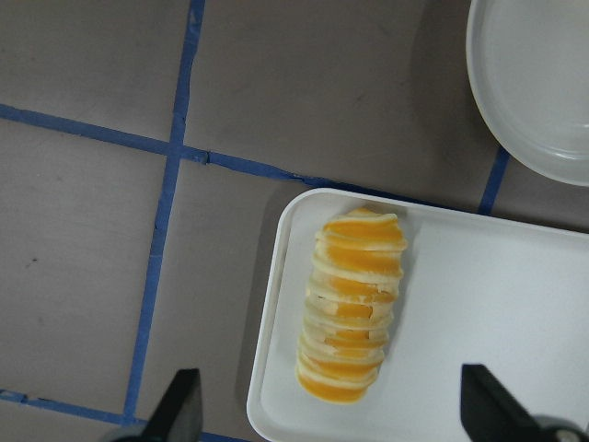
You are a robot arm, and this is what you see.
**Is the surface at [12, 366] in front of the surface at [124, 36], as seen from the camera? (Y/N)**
N

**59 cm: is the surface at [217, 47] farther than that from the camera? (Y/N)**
N

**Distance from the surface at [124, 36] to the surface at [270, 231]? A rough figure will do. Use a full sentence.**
The surface at [270, 231] and the surface at [124, 36] are 17 cm apart.

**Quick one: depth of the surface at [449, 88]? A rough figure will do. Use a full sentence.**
In camera coordinates, the surface at [449, 88] has a depth of 31 cm.

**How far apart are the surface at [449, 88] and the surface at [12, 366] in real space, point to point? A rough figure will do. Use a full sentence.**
The real-world distance between the surface at [449, 88] and the surface at [12, 366] is approximately 41 cm.

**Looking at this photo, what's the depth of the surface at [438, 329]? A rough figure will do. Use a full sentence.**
The surface at [438, 329] is at a depth of 35 cm.

